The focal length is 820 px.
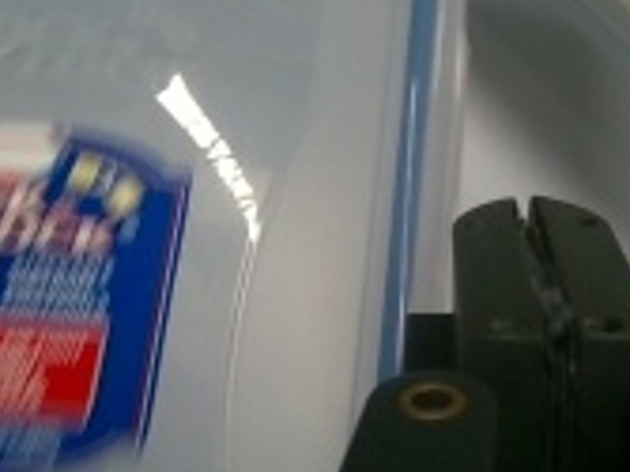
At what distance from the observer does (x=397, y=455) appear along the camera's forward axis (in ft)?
0.22

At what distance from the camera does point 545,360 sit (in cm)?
8.0

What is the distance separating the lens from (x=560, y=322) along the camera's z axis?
3.32 inches

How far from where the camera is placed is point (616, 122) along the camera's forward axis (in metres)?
0.21

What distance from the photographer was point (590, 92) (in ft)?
0.69

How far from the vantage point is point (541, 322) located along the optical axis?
0.273 feet

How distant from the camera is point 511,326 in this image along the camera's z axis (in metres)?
0.08

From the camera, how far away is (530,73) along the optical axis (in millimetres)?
215
